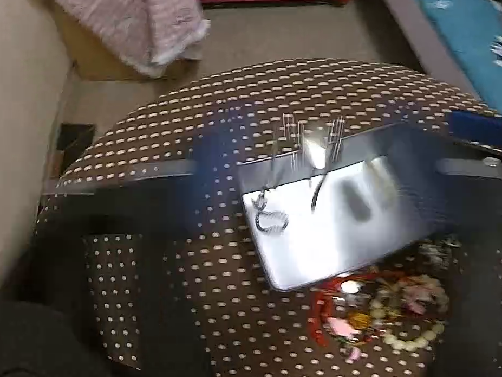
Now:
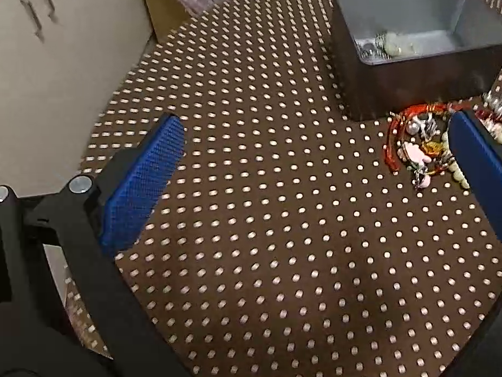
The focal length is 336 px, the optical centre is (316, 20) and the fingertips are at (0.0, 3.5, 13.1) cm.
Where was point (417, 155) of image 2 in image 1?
[345, 330]
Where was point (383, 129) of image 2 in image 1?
[307, 302]
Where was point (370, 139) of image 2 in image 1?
[295, 313]
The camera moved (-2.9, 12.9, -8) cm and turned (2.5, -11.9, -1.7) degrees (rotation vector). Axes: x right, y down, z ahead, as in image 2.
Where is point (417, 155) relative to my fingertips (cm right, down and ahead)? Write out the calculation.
In image 1: (345, 330)
Lens distortion: too large to triangulate
Depth ≈ 22.4 cm
Right of the camera ≈ 7.5 cm
Down from the camera ≈ 9.9 cm
Offset = (right, down, depth) - fingertips = (7.5, 9.9, 22.4) - (0.0, 3.5, 13.1) = (7.5, 6.4, 9.3) cm
Between the fingers? no
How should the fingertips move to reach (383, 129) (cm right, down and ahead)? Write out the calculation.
In image 1: (307, 302)
Lens distortion: too large to triangulate
Depth ≈ 25.1 cm
Right of the camera ≈ 5.3 cm
Down from the camera ≈ 8.6 cm
Offset = (right, down, depth) - fingertips = (5.3, 8.6, 25.1) - (0.0, 3.5, 13.1) = (5.3, 5.1, 12.0) cm
Between the fingers? no
